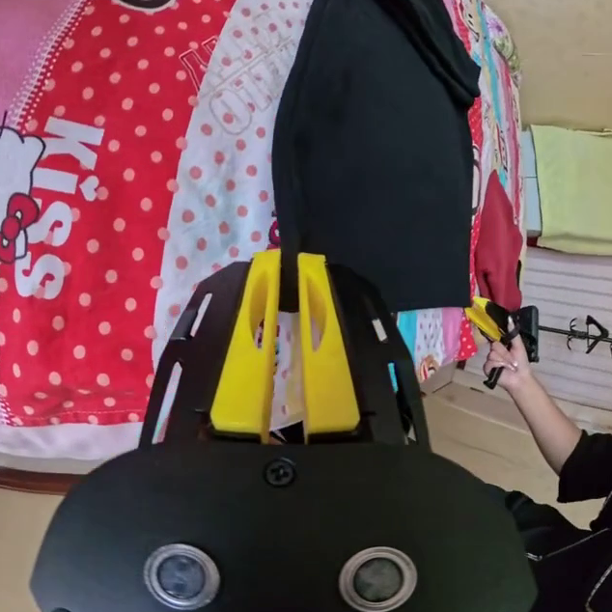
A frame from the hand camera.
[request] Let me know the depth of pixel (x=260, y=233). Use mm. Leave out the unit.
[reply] 207
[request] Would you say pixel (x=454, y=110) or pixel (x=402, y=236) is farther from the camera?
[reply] pixel (x=454, y=110)
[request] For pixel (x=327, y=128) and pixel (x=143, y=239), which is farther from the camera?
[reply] pixel (x=327, y=128)
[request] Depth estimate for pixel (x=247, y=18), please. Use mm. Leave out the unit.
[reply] 143
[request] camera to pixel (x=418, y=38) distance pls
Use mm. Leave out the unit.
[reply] 283
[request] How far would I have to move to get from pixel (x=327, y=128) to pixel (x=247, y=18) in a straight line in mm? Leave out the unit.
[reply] 131
